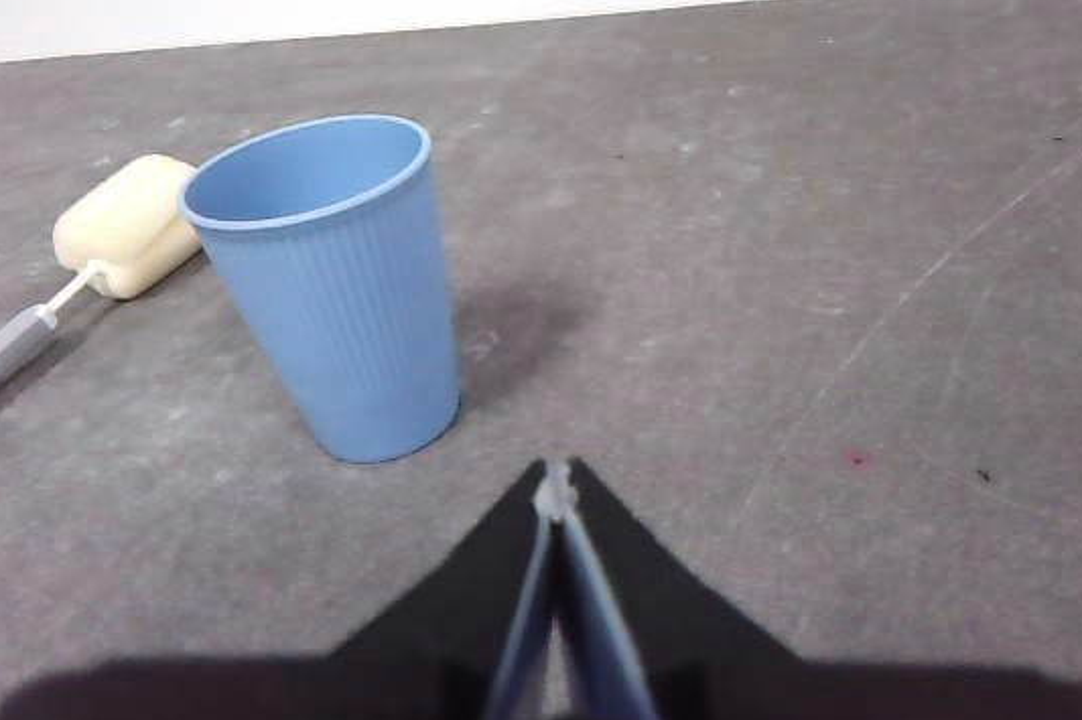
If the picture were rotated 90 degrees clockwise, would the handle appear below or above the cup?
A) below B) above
B
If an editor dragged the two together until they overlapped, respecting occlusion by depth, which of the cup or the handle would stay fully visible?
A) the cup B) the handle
A
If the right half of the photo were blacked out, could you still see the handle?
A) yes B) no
A
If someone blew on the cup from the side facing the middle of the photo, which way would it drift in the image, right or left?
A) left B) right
A
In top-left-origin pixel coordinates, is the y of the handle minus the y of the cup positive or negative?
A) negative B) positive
B
